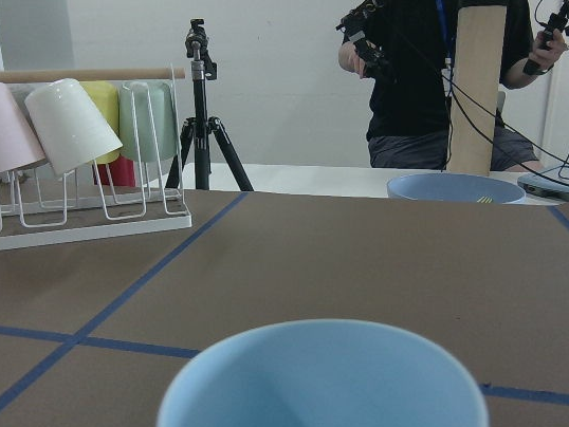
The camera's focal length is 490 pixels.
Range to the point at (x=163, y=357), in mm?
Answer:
318
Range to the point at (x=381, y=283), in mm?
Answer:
417
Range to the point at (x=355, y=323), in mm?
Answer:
220
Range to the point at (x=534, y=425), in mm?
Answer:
255
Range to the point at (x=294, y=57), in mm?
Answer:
2416
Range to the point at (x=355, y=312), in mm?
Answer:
371
